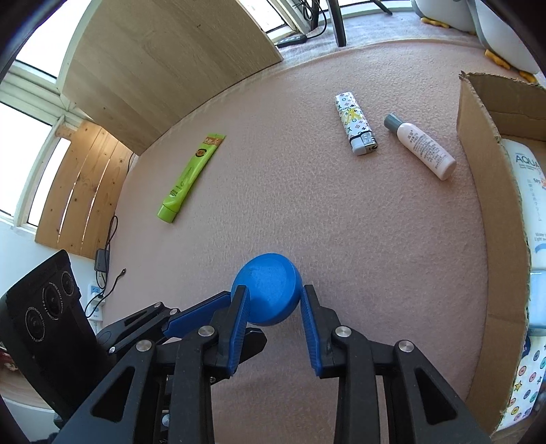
For the spot at pixel 346,327 versus the spot at pixel 204,127, closer to the camera is the spot at pixel 346,327.
The 3D distance between the spot at pixel 346,327 and the spot at pixel 446,153 comes to 13.6 centimeters.
The camera's distance to the spot at pixel 283,141 comes out to 21.6 centimeters.
The spot at pixel 446,153 appears at a camera distance of 10.4 centimeters.
The direct distance between the spot at pixel 204,127 and the spot at pixel 115,297 works out to 43.4 centimeters.
The spot at pixel 363,263 lies at roughly 14.2 centimeters from the camera.
